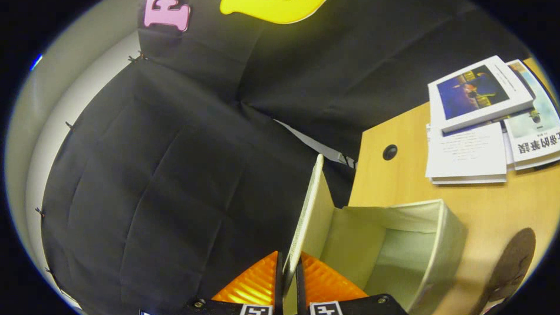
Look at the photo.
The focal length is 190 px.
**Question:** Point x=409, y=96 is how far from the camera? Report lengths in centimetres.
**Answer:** Approx. 49.7 centimetres

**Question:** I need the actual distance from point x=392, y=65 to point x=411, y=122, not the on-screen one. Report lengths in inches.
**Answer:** Approx. 8.6 inches

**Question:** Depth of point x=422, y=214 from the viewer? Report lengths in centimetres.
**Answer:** Approx. 20.4 centimetres

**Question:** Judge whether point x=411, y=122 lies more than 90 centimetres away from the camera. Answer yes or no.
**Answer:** No

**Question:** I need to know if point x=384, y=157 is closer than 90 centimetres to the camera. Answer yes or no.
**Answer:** Yes

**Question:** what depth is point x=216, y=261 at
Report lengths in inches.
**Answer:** Approx. 26.1 inches

